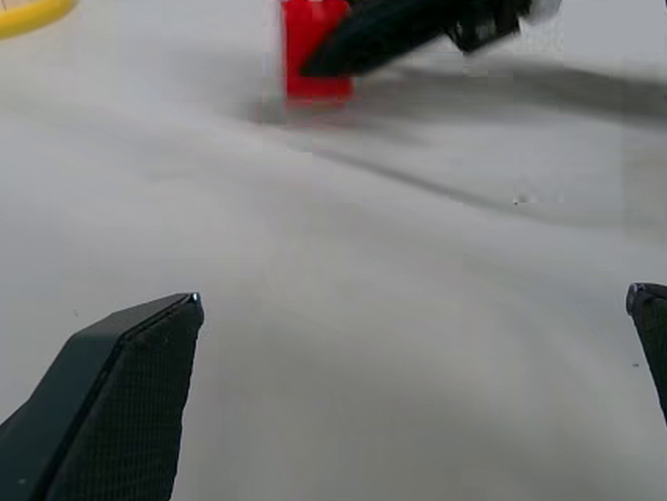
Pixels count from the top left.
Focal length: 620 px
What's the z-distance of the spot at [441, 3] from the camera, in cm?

26 cm.

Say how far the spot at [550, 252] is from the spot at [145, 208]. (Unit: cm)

15 cm.

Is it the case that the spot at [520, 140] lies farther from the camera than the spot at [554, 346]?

Yes.

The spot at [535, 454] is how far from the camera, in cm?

14 cm.

